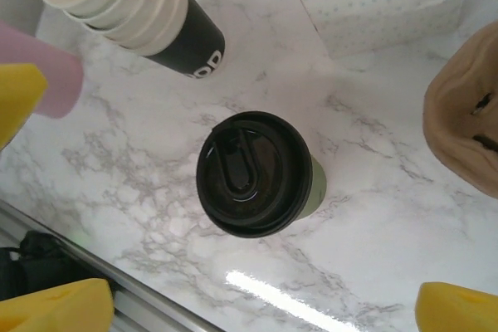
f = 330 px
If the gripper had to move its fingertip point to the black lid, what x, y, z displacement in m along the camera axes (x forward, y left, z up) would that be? (0.119, 0.006, 0.033)
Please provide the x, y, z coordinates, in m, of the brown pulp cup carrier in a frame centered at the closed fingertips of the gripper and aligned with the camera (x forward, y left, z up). (0.150, -0.159, 0.076)
